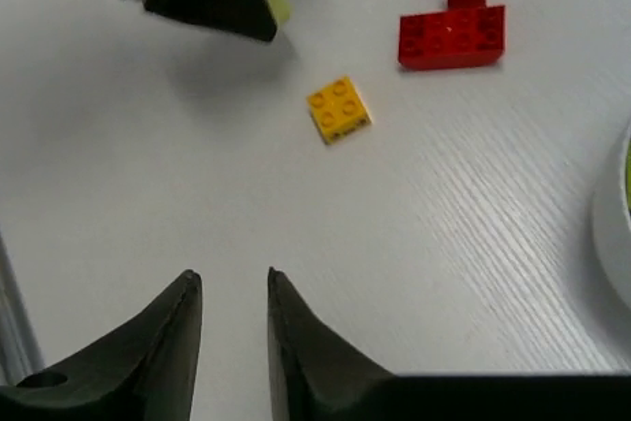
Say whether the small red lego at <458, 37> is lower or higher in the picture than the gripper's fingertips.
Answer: higher
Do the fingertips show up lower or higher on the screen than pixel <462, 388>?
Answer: higher
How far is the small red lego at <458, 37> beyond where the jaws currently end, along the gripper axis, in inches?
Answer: 8.5 in
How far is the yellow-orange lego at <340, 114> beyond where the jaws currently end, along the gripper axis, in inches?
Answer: 7.7 in
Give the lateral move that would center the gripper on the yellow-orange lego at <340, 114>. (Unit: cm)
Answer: 5.9 cm to the right
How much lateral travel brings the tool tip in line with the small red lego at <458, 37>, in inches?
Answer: 5.1 in to the right
